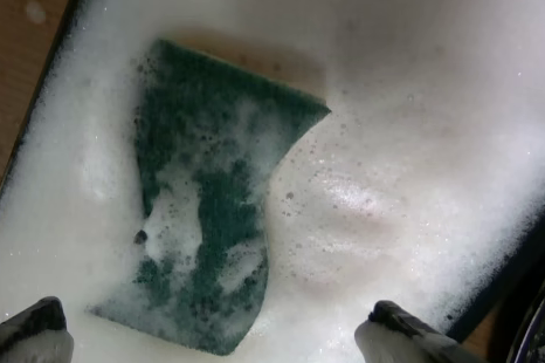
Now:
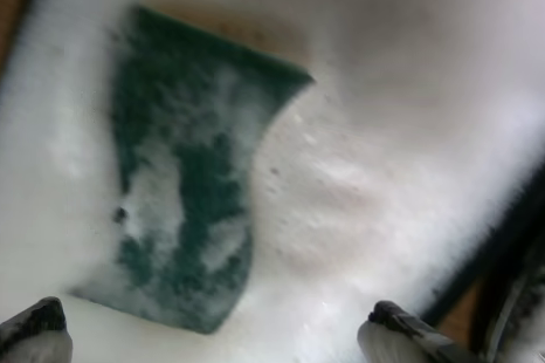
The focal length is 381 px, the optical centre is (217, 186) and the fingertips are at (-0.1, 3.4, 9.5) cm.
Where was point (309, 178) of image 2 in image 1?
[324, 203]
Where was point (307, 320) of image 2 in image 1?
[321, 343]
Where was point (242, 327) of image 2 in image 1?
[258, 349]
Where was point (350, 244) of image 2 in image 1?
[364, 268]
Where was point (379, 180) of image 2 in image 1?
[393, 207]
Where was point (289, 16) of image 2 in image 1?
[307, 50]
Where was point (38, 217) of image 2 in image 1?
[63, 237]
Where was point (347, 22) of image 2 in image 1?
[362, 56]
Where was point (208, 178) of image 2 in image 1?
[226, 202]
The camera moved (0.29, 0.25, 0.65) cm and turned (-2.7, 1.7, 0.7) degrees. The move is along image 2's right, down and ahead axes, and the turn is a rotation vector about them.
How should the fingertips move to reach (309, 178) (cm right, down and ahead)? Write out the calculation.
Match in image 1: (324, 203)
Lens distortion: small
Corrected for the turn = (324, 203) rotated by (2.7, -1.7, -0.7) degrees = (312, 184)
Shift in y = 184 − 178 = 6 px, too small to triangulate
Estimated depth ≈ 15.6 cm
Right of the camera = (x − centre x) × depth / focal length = (309 − 217) × 15.6 / 381 = 3.8 cm
Down from the camera = (y − centre y) × depth / focal length = (178 − 186) × 15.6 / 381 = -0.3 cm
Offset = (right, down, depth) − fingertips = (3.8, -0.3, 15.6) − (-0.1, 3.4, 9.5) = (3.9, -3.7, 6.1) cm
Between the fingers? no
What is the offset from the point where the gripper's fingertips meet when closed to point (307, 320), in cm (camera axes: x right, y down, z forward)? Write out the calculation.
Match in image 1: (321, 343)
Lens distortion: small
Corrected for the turn = (321, 343) rotated by (2.7, -1.7, -0.7) degrees = (309, 320)
Shift in x = 309 − 307 = 2 px, too small to triangulate
Estimated depth ≈ 16.4 cm
Right of the camera = (x − centre x) × depth / focal length = (307 − 217) × 16.4 / 381 = 3.9 cm
Down from the camera = (y − centre y) × depth / focal length = (320 − 186) × 16.4 / 381 = 5.8 cm
Offset = (right, down, depth) − fingertips = (3.9, 5.8, 16.4) − (-0.1, 3.4, 9.5) = (4.0, 2.4, 6.9) cm
Between the fingers? no
